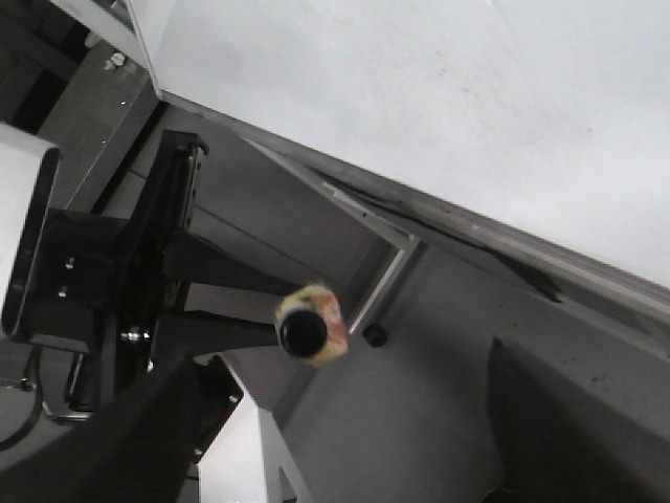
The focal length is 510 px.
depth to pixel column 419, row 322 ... 1.4 m
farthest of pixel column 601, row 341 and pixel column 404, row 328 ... pixel column 404, row 328
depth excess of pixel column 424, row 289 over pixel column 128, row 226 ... 1.2 m
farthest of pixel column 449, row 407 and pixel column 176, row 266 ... pixel column 449, row 407
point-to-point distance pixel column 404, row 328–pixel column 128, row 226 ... 1.2 m
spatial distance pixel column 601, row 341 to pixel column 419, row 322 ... 0.5 m
